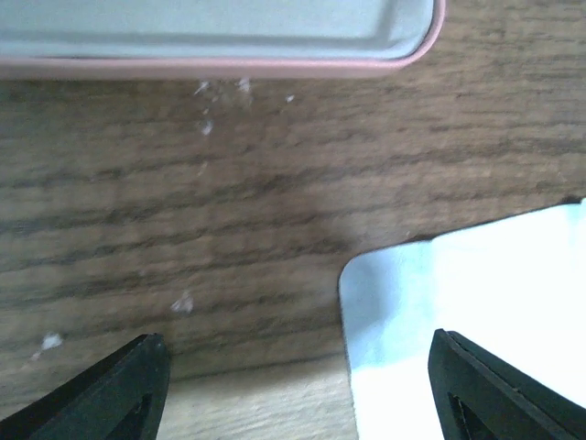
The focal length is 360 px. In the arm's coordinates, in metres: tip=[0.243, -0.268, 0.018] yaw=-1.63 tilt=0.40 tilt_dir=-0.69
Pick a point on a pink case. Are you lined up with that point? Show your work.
Pink case: at (381, 69)
Spot straight below the gripper: (289, 336)
Gap right in the picture ~ 0.021 m
Gap up in the picture ~ 0.073 m
Picture right, in the arm's axes = (cos(yaw), sin(yaw)) = (cos(-1.63), sin(-1.63)) = (-0.059, -0.998)
Picture up, in the arm's axes = (-sin(yaw), cos(yaw)) = (0.998, -0.059)
Move = gap right * picture right + gap up * picture up = 0.021 * (-0.059, -0.998) + 0.073 * (0.998, -0.059) = (0.072, -0.025) m
Goal = tip + move = (0.243, -0.268) + (0.072, -0.025) = (0.315, -0.293) m
Distance to move = sqrt(0.072**2 + (-0.025)**2) = 0.076 m
Lined up (within 0.02 m)? 0.076 >= 0.02, so no
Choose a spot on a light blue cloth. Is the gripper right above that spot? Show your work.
Light blue cloth: at (501, 283)
Spot straight below the gripper: (289, 336)
Gap right in the picture ~ 0.074 m
Gap up in the picture ~ 0.010 m
Picture right, in the arm's axes = (cos(yaw), sin(yaw)) = (cos(-1.63), sin(-1.63)) = (-0.059, -0.998)
Picture up, in the arm's axes = (-sin(yaw), cos(yaw)) = (0.998, -0.059)
Move = gap right * picture right + gap up * picture up = 0.074 * (-0.059, -0.998) + 0.010 * (0.998, -0.059) = (0.006, -0.074) m
Goal = tip + move = (0.243, -0.268) + (0.006, -0.074) = (0.249, -0.342) m
Distance to move = sqrt(0.006**2 + (-0.074)**2) = 0.074 m
Lined up (within 0.02 m)? 0.074 >= 0.02, so no
